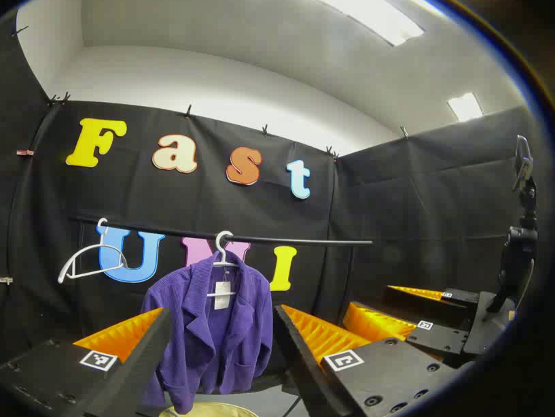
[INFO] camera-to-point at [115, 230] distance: 76 centimeters.
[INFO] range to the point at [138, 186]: 87 centimeters.
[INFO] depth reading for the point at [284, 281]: 123 centimeters.
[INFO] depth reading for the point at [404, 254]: 98 centimeters.
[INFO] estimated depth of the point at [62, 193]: 63 centimeters.
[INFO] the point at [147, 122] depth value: 94 centimeters.
